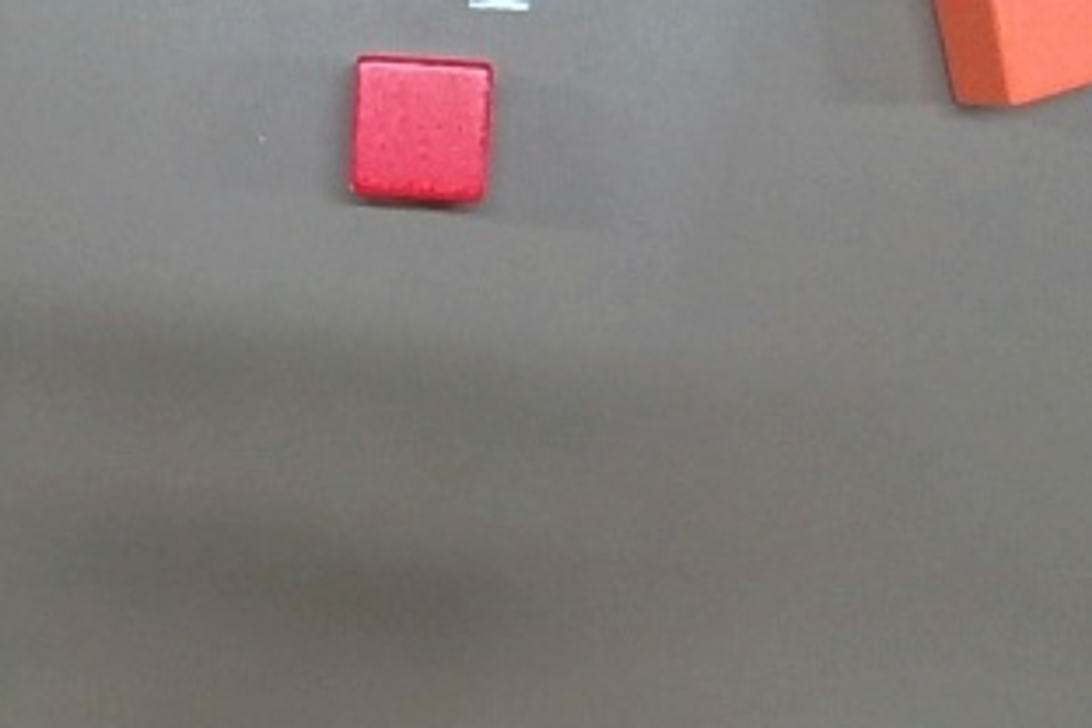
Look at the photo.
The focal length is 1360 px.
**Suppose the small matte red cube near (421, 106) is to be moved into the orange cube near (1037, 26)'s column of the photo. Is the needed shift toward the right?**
yes

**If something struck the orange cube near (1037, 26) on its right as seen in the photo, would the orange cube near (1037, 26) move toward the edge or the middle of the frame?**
the middle

